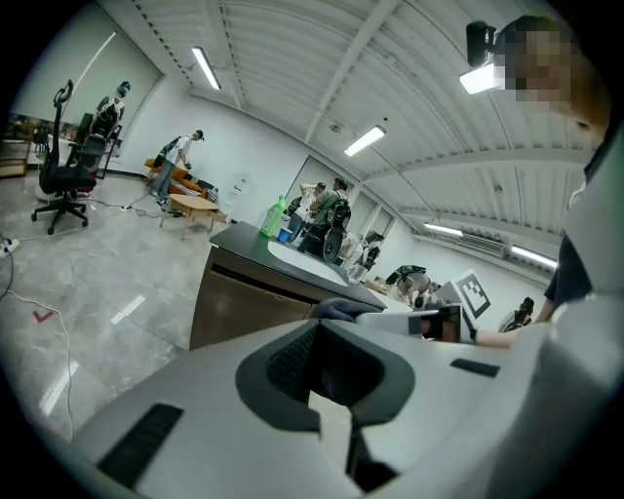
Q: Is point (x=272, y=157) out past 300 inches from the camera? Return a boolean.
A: False
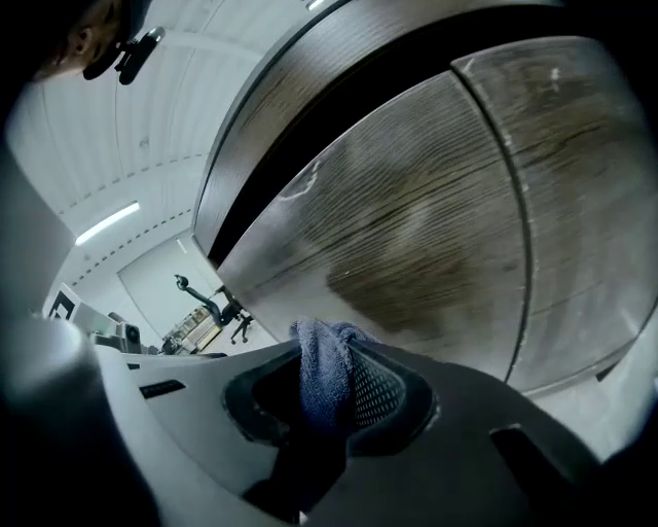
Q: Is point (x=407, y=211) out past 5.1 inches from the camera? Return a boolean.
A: False
